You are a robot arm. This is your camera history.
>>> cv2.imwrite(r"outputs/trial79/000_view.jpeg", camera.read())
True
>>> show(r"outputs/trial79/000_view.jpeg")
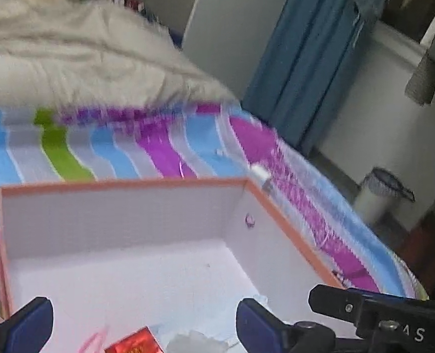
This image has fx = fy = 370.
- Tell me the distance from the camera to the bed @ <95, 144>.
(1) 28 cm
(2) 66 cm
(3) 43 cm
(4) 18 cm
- (2)
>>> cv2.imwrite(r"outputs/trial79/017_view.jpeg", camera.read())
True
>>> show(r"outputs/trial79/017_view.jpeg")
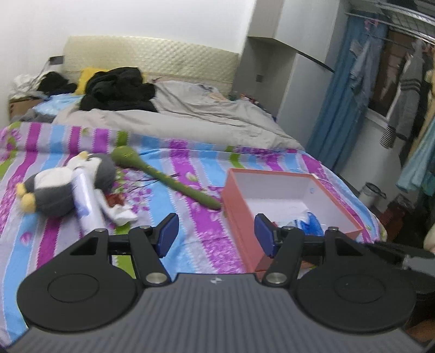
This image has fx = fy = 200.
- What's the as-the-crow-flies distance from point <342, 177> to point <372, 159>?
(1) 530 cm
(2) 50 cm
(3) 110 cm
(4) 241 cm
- (2)
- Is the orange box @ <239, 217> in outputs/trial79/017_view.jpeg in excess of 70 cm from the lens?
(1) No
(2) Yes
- (1)
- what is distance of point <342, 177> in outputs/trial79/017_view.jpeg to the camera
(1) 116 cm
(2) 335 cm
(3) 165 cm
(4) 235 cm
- (4)
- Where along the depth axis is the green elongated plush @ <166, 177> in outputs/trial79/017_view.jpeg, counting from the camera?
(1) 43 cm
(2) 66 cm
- (2)
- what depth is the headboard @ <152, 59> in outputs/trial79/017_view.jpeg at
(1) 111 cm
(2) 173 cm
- (2)
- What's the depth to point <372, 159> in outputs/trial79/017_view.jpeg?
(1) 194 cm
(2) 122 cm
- (1)
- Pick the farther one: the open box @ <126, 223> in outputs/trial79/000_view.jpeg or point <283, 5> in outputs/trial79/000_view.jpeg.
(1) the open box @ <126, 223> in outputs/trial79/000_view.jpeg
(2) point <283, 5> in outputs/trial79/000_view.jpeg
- (2)
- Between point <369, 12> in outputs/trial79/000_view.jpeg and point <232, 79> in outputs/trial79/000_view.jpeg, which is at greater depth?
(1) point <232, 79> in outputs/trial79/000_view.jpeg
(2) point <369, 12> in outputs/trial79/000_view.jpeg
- (1)
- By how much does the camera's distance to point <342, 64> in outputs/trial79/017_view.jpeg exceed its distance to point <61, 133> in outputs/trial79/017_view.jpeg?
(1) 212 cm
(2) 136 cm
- (2)
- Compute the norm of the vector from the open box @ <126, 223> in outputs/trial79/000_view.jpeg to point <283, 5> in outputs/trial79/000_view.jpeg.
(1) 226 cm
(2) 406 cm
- (1)
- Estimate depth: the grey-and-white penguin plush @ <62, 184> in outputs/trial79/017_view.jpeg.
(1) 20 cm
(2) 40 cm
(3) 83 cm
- (2)
